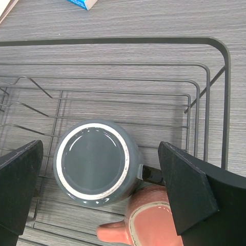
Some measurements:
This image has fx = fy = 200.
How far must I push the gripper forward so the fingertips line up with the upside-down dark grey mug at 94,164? roughly 8 mm
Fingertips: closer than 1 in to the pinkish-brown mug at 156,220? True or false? false
